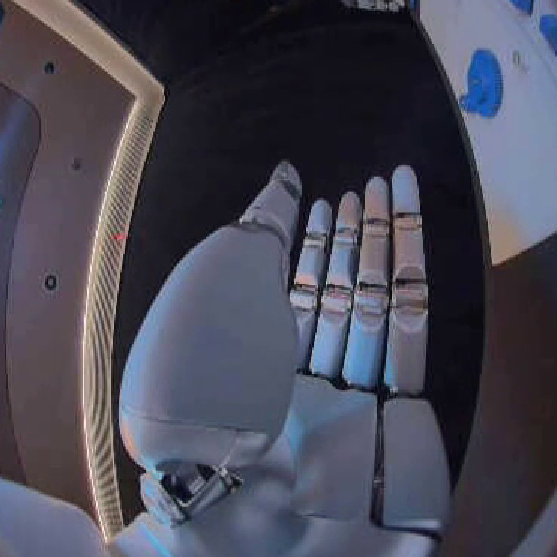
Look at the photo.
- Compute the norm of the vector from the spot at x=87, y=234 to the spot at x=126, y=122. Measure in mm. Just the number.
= 731
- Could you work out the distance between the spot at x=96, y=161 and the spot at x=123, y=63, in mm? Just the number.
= 698
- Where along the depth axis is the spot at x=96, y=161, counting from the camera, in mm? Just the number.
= 933
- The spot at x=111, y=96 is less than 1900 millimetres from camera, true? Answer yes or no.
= yes
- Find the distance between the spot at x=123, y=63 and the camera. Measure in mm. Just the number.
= 908
